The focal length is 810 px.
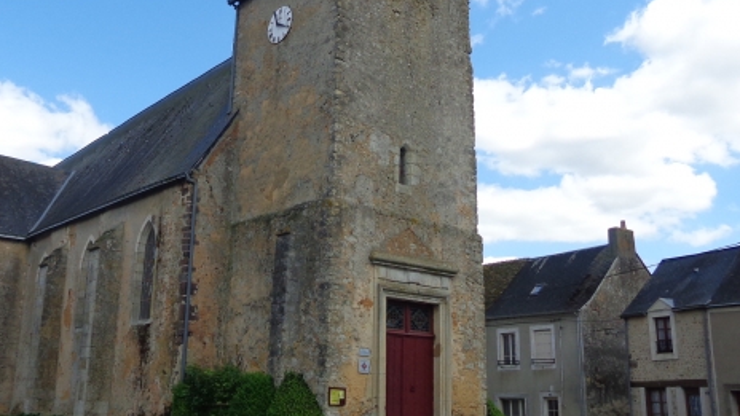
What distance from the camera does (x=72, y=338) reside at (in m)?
18.7

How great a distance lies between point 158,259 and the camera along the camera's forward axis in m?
16.0

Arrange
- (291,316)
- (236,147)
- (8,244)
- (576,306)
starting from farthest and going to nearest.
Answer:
(576,306), (8,244), (236,147), (291,316)

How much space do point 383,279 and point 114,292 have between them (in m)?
6.60

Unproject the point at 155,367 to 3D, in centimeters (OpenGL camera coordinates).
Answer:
(-411, -306, -1536)

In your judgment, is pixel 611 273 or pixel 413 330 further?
pixel 611 273

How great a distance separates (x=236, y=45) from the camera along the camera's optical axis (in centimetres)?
1786

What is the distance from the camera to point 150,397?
604 inches

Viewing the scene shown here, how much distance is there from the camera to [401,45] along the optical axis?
16254 millimetres

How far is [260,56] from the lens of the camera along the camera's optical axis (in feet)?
55.7

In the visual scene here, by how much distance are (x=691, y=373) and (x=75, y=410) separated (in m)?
17.8

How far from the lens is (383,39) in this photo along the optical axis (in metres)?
15.9

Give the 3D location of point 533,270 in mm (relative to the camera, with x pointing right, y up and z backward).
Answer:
(6576, -2501, -33915)

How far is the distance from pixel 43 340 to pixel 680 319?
1860cm

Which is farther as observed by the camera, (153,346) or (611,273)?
(611,273)

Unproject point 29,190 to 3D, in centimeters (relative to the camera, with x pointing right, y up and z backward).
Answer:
(-1087, 55, -2503)

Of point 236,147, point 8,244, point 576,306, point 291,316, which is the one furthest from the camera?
point 576,306

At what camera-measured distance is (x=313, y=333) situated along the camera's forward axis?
13.7 meters

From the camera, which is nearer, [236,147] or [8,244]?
[236,147]

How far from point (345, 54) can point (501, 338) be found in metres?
19.7

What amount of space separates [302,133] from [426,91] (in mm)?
2885

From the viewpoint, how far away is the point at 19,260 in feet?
74.4

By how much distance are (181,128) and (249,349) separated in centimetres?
732
